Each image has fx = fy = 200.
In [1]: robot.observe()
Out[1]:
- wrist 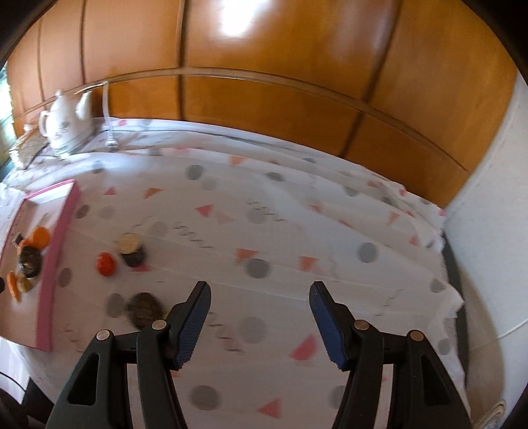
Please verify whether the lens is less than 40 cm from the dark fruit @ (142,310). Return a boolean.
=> true
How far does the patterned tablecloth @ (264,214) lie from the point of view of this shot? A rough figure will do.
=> around 30 cm
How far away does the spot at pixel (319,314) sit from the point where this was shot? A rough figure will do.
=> around 10 cm
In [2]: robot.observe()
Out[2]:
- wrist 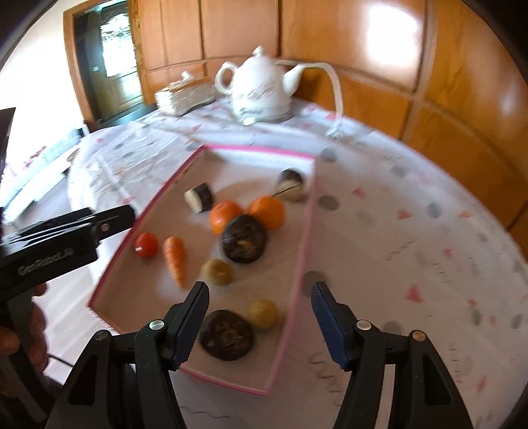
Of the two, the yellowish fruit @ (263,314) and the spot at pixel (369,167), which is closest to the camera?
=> the yellowish fruit @ (263,314)
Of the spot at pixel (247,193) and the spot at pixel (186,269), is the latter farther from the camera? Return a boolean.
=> false
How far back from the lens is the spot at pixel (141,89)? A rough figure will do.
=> around 186 cm
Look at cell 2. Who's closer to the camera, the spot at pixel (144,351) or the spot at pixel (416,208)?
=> the spot at pixel (144,351)
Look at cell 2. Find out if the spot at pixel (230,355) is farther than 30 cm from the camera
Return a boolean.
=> false
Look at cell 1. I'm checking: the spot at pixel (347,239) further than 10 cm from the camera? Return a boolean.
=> true
